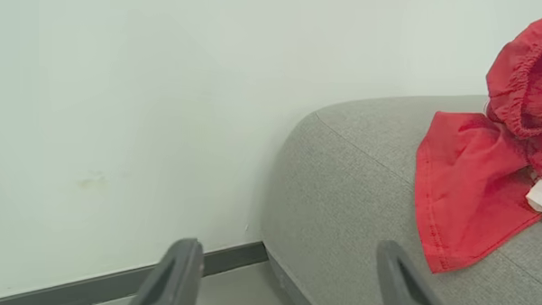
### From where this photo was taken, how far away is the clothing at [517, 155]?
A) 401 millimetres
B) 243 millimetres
A) 401 millimetres

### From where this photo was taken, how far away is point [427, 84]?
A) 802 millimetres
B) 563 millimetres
A) 802 millimetres

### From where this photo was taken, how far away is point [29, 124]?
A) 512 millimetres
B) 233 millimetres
A) 512 millimetres

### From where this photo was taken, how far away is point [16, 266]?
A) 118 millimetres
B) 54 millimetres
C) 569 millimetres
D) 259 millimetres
C) 569 millimetres

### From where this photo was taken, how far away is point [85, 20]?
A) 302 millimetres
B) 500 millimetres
B) 500 millimetres

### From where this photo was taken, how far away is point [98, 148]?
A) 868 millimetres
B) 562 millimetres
B) 562 millimetres

